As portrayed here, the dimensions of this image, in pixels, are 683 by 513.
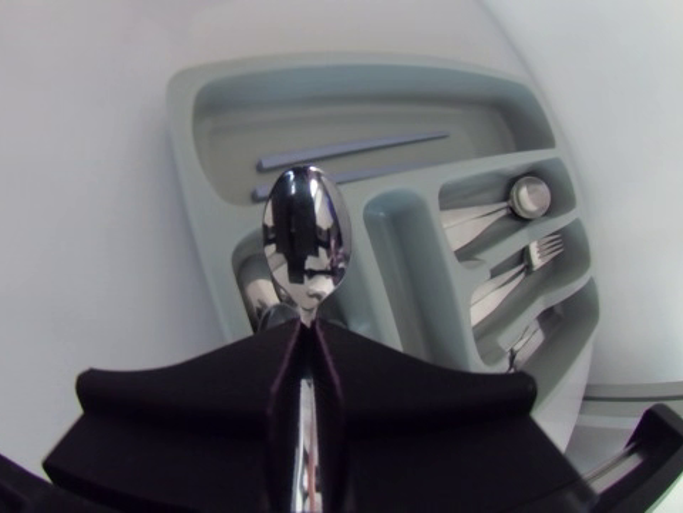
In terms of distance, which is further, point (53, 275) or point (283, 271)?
point (53, 275)

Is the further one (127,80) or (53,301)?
(127,80)

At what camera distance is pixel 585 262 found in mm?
274

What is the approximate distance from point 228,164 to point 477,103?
10.44 inches

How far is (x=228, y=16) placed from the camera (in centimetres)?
18.3

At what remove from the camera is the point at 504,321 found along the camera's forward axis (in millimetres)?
243

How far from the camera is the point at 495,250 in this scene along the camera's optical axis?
0.236 m

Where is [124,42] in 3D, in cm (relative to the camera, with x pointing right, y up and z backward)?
(-14.1, 14.2, -14.3)

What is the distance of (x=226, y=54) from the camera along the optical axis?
17.8 cm

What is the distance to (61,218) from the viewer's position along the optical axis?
0.395 ft

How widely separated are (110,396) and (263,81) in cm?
16.7

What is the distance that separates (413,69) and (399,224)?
11.2cm

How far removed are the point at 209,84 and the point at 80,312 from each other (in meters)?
0.134

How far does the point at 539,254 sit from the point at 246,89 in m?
0.303

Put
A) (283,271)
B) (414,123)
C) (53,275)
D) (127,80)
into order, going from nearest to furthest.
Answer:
1. (283,271)
2. (53,275)
3. (127,80)
4. (414,123)

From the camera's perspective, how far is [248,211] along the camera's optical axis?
0.447 feet

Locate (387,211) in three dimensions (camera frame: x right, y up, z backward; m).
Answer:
(0.027, 0.026, -0.186)

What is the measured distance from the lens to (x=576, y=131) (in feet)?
1.437

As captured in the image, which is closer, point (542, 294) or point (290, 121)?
point (290, 121)

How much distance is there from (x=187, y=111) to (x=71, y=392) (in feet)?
0.509

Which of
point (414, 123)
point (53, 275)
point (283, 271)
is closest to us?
point (283, 271)

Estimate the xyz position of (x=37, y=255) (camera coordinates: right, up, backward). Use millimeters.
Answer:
(-154, -2, -111)

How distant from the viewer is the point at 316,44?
216 millimetres
